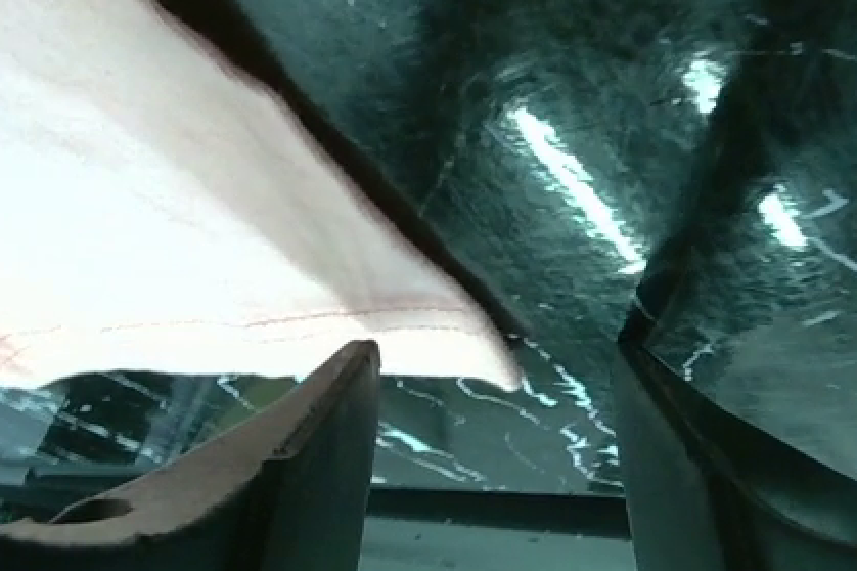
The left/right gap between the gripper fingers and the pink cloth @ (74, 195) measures 3 in to the left.
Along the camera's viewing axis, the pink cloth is 6 in out.
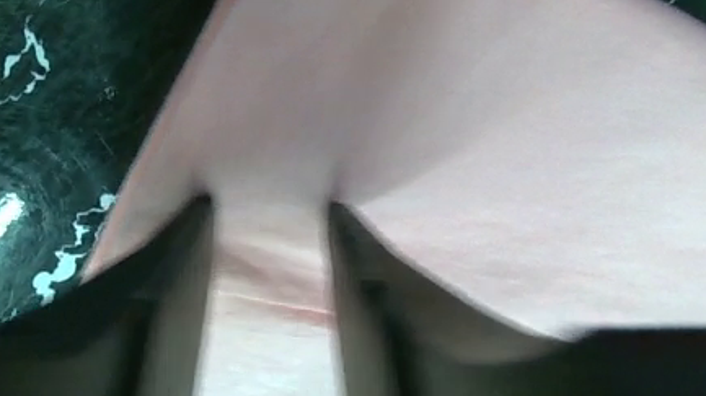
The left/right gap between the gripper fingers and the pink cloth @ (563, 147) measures 3 in to the right.
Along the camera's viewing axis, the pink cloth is 6 in out.
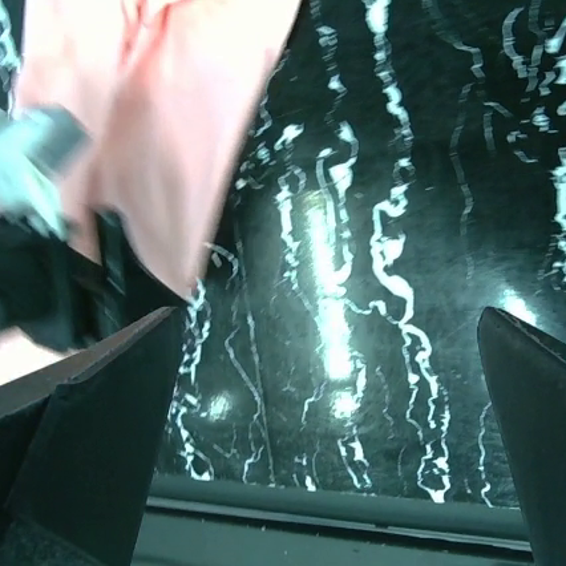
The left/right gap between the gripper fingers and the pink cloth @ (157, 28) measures 5 in to the left.
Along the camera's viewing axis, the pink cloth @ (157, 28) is 15 in out.
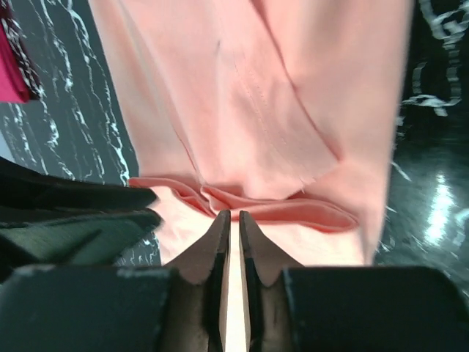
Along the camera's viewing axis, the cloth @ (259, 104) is 7 in out.
